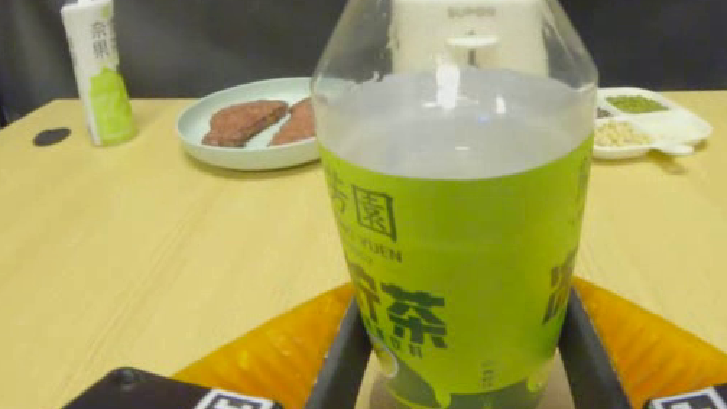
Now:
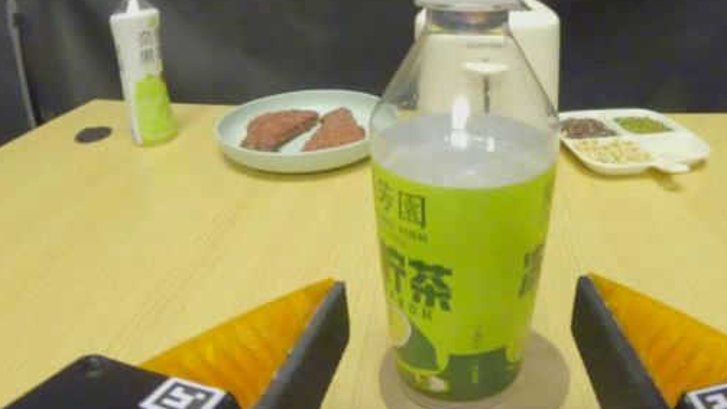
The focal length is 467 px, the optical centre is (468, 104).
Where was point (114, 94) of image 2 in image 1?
[71, 92]
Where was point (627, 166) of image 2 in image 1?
[626, 149]
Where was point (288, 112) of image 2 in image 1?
[254, 103]
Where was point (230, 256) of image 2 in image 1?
[194, 266]
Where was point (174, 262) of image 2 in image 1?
[133, 274]
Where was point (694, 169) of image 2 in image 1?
[697, 150]
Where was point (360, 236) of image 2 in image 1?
[337, 237]
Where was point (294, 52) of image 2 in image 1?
[260, 40]
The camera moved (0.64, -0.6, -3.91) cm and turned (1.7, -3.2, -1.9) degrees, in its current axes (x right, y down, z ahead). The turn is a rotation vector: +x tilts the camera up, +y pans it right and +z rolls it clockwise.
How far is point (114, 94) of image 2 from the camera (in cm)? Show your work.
In image 1: (71, 92)
Lens distortion: too large to triangulate
Estimated depth ≈ 64.5 cm
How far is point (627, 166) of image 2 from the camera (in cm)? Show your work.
In image 1: (626, 149)
Lens distortion: too large to triangulate
Estimated depth ≈ 41.8 cm
